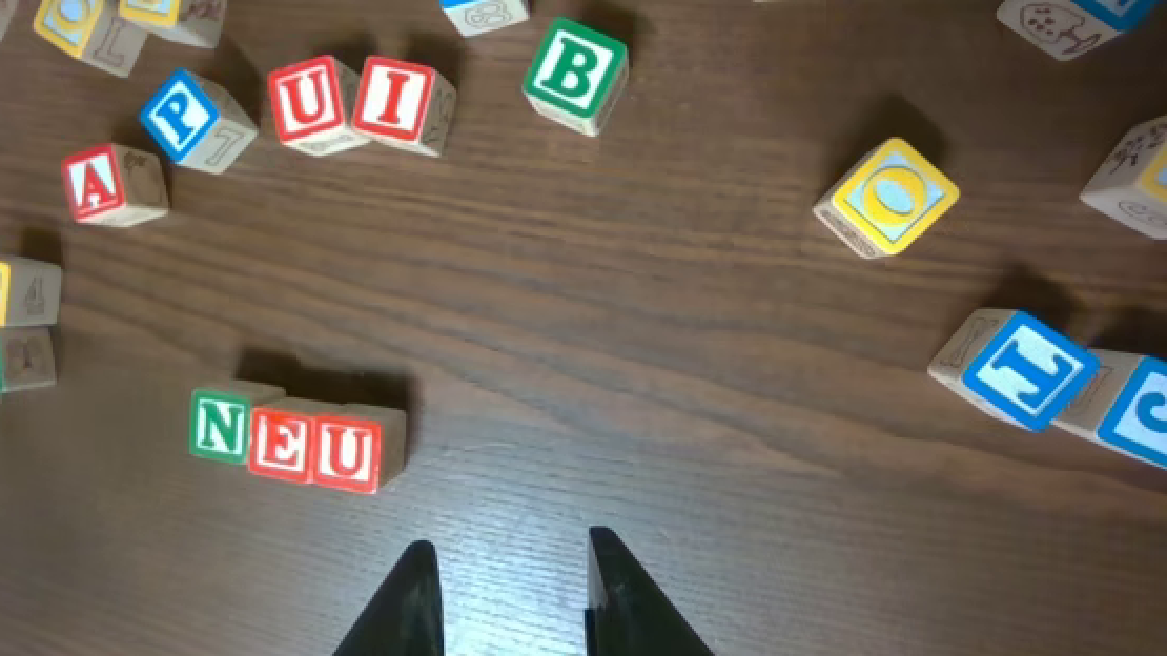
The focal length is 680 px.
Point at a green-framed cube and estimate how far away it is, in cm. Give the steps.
Pixel: (579, 68)
Endpoints: (557, 121), (598, 32)
Size in pixels = √((598 − 557)² + (121 − 32)²) = 98 px
Real size ≈ 3.4 cm
Depth = focal length × real size / size in pixels = 680 × 3.4 / 98 = 23.6 cm
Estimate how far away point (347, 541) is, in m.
0.320
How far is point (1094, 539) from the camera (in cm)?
24.7
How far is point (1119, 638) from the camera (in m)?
0.247
